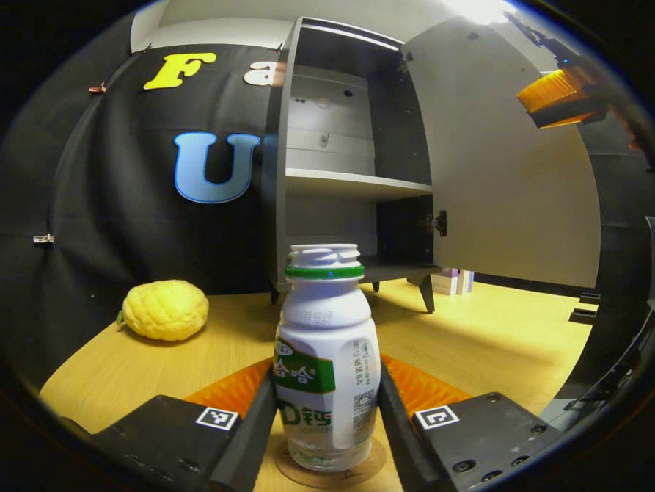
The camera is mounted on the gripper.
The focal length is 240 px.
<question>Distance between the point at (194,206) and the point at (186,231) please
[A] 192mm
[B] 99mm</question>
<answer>B</answer>
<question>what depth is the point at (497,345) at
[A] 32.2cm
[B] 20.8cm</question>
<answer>A</answer>
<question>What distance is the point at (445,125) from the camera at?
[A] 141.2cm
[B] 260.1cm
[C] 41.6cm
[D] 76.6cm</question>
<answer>C</answer>
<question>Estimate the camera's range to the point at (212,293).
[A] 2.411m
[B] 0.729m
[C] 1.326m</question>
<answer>B</answer>
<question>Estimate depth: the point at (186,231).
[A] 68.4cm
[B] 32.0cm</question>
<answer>A</answer>
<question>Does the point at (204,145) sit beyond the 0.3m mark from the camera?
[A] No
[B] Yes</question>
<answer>B</answer>
